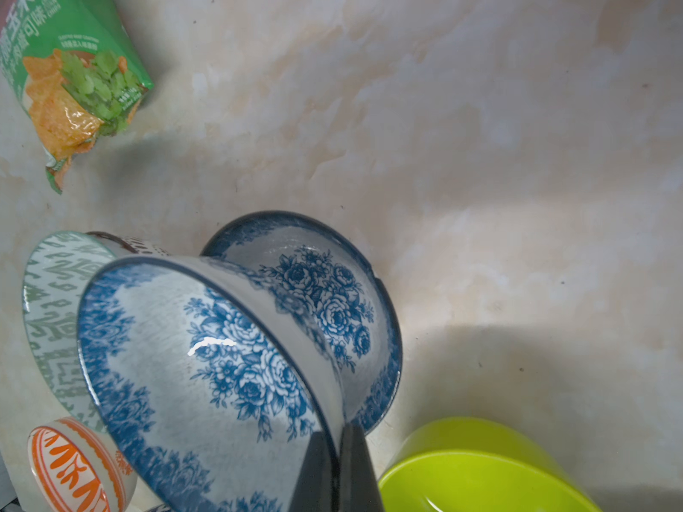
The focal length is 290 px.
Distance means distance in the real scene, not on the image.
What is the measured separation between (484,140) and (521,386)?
0.126m

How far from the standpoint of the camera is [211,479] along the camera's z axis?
123 mm

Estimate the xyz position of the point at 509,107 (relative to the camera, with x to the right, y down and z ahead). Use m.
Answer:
(0.079, -0.065, 0.143)

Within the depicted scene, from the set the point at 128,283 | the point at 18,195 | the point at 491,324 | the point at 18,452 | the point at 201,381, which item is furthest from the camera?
the point at 18,452

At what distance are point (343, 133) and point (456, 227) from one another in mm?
81

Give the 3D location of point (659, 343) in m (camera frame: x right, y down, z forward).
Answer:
(0.148, 0.038, 0.141)

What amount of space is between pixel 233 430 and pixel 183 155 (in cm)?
17.9

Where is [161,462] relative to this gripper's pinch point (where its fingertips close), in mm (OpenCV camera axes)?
(-78, 34, 31)

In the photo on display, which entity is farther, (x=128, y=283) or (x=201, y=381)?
(x=201, y=381)

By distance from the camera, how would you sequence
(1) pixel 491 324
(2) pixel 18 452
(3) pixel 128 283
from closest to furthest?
(3) pixel 128 283, (1) pixel 491 324, (2) pixel 18 452

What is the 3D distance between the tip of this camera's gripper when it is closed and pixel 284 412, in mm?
48

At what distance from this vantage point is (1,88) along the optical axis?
0.874ft

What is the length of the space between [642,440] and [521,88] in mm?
173

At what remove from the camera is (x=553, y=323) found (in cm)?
15.3

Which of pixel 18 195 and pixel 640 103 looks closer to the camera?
pixel 640 103

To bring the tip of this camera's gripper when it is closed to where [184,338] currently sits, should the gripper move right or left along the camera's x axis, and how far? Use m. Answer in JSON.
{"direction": "left", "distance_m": 0.071}

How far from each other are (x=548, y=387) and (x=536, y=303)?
45 millimetres

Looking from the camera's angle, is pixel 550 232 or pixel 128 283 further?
pixel 550 232

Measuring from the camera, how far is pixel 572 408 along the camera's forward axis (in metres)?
0.158

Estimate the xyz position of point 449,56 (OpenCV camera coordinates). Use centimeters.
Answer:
(5.2, -9.0, 14.7)

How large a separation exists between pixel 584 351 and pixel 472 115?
124 mm

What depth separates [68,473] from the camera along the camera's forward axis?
245mm

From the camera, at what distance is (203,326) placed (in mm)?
133

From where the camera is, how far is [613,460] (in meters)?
0.156

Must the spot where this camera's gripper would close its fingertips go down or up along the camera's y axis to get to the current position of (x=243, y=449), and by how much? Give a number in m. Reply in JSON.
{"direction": "down", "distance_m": 0.031}

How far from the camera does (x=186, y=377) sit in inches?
5.34

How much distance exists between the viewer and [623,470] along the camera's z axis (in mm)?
155
